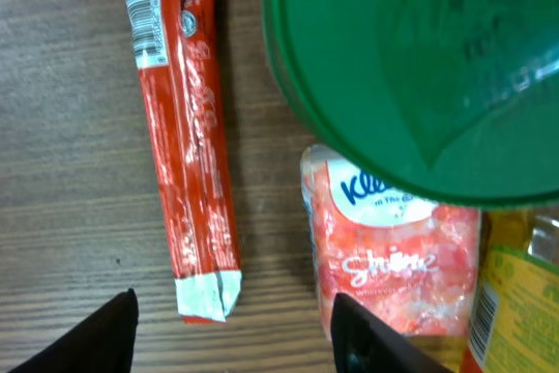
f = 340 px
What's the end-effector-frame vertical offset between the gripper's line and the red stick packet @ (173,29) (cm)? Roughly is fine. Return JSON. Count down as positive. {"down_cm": -7}
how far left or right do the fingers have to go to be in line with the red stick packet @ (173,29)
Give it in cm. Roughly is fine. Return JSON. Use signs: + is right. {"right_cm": -2}
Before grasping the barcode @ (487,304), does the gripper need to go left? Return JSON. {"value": false}
